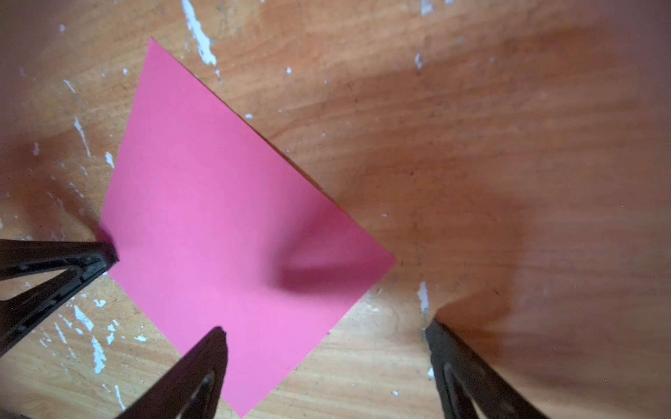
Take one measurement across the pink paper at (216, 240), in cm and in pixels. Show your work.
Real size ≈ 14.6 cm
Endpoints: (120, 149), (320, 340)
Size in the image = √((320 − 120)² + (340 − 149)²) = 277 px
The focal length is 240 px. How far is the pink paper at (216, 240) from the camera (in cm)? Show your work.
Depth = focal length × real size ÷ size in the image = 240 × 14.6 ÷ 277 = 12.6 cm
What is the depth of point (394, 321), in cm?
10.2
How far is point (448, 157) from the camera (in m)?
0.082
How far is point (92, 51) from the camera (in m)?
0.123
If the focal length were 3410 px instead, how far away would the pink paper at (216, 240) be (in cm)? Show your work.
Depth = focal length × real size ÷ size in the image = 3410 × 14.6 ÷ 277 = 179.7 cm
